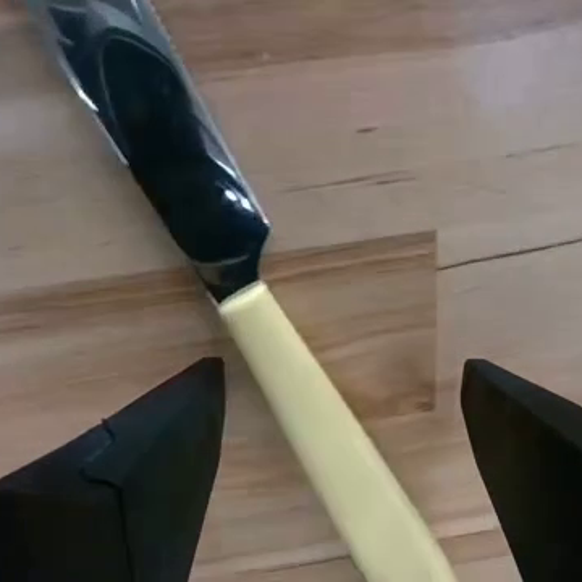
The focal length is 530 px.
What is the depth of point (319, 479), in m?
0.11
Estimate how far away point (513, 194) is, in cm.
9.8
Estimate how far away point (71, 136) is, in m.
0.09
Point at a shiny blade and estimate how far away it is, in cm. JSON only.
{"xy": [107, 37], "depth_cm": 7.7}
